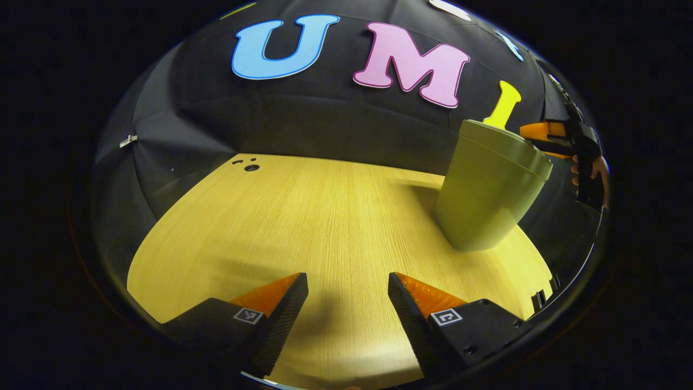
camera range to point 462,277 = 270 millimeters
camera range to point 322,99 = 442 millimeters
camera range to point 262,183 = 456 millimeters
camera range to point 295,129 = 519 millimeters
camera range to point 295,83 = 389 millimeters
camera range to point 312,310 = 196 millimeters
